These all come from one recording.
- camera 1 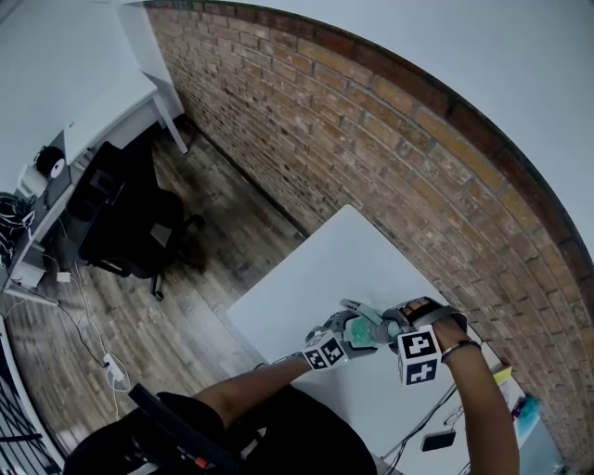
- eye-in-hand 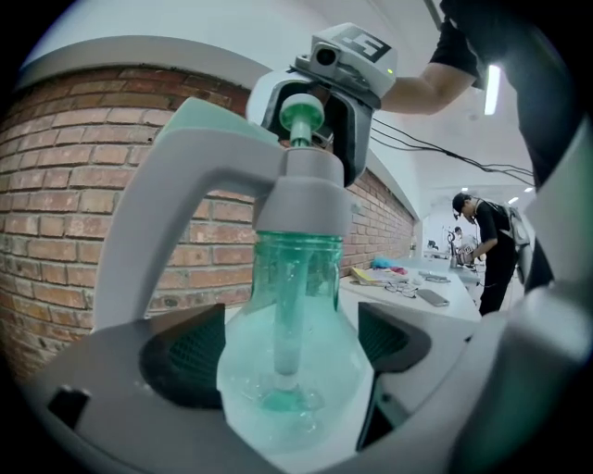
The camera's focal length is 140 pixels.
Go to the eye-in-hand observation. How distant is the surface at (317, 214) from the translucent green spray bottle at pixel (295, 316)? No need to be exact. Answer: 49 millimeters
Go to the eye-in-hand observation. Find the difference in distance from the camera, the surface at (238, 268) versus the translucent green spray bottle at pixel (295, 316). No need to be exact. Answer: 311 millimeters
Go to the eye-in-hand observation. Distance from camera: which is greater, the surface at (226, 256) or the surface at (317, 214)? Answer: the surface at (226, 256)
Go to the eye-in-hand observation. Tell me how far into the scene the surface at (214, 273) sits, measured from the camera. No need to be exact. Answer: 331 millimeters
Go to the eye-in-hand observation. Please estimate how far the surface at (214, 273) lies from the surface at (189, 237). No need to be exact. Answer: 111 millimeters
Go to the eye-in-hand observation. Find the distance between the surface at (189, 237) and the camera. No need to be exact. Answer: 292 millimeters
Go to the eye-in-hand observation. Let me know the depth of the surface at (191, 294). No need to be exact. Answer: 293 millimeters
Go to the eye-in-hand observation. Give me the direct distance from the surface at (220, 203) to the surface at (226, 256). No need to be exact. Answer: 143 millimeters
